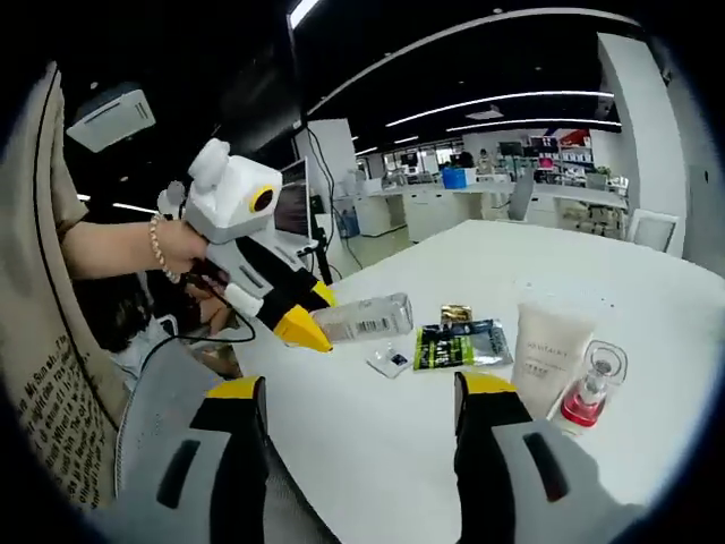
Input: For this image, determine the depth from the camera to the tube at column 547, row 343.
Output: About 11.9 cm.
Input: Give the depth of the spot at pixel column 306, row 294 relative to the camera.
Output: About 22.3 cm.
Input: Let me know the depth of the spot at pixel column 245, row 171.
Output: About 15.7 cm.
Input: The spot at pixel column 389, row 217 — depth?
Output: About 383.8 cm.
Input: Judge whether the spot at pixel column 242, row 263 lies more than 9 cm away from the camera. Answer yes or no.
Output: Yes.
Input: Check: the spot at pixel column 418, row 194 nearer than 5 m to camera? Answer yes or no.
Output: Yes.
